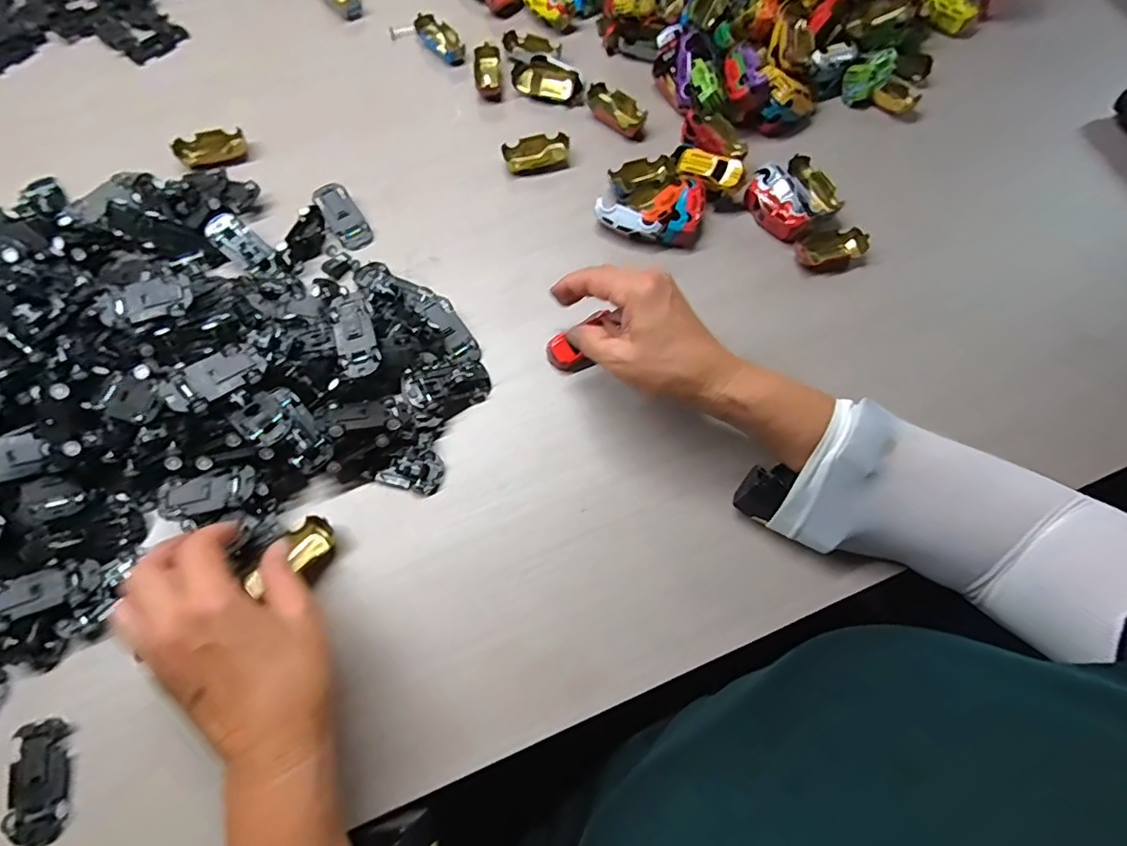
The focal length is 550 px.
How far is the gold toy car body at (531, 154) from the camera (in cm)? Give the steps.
Opposite edges: (503, 160), (569, 146)
Actual span ≈ 6.5 cm
Span in pixels = √((569 - 503)² + (160 - 146)²) = 67 px
Distance = focal length × actual span / span in pixels = 550 × 6.5 / 67 = 53.4 cm
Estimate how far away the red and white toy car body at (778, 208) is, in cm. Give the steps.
Opposite edges: (754, 172), (806, 232)
Actual span ≈ 7.2 cm
Span in pixels = √((806 - 754)² + (232 - 172)²) = 79 px
Distance = focal length × actual span / span in pixels = 550 × 7.2 / 79 = 50.1 cm
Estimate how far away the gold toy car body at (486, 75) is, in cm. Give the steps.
Opposite edges: (486, 41), (491, 102)
Actual span ≈ 6.3 cm
Span in pixels = √((491 - 486)² + (102 - 41)²) = 61 px
Distance = focal length × actual span / span in pixels = 550 × 6.3 / 61 = 56.8 cm
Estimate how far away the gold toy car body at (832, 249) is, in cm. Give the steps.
Opposite edges: (794, 253), (869, 246)
Actual span ≈ 6.7 cm
Span in pixels = √((869 - 794)² + (253 - 246)²) = 75 px
Distance = focal length × actual span / span in pixels = 550 × 6.7 / 75 = 49.1 cm
